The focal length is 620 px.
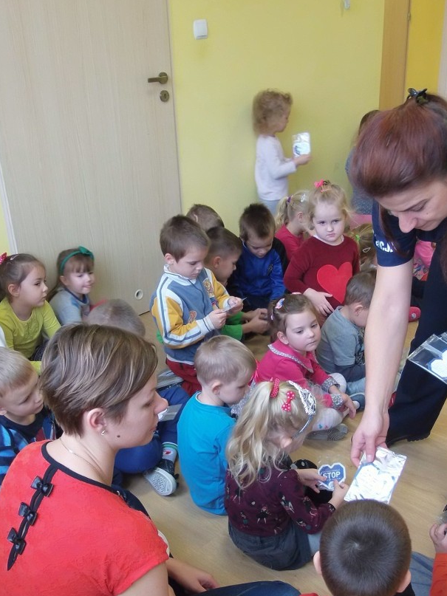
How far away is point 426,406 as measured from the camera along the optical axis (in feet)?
8.26

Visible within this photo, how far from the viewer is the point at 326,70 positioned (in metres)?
4.98

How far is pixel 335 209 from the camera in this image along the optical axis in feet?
11.2

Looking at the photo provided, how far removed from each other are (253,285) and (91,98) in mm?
1418

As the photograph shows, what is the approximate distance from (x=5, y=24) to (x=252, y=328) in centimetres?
204

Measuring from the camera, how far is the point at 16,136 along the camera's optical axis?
134 inches

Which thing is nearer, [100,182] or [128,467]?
[128,467]

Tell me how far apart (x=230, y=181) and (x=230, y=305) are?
165cm

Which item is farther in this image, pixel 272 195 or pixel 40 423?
pixel 272 195

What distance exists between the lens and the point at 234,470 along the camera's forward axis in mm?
1902

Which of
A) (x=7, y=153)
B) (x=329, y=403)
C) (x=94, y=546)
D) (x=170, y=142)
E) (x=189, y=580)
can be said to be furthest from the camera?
(x=170, y=142)

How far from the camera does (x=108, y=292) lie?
4.02 meters

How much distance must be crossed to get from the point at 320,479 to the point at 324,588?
354 mm

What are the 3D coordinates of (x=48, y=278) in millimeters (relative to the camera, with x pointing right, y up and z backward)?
(-1024, 114, -3678)

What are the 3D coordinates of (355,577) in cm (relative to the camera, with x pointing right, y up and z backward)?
(26, -56, -121)

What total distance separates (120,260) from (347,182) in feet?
7.54

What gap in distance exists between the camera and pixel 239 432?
6.34 feet

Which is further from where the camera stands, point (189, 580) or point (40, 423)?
point (40, 423)

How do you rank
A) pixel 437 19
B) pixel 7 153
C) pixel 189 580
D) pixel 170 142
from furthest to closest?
pixel 437 19 → pixel 170 142 → pixel 7 153 → pixel 189 580

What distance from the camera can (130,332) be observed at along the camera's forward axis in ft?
4.44

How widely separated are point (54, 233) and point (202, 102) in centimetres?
136

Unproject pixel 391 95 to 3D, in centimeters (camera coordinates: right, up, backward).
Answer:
(169, 203, -644)

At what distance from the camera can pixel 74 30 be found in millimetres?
3529
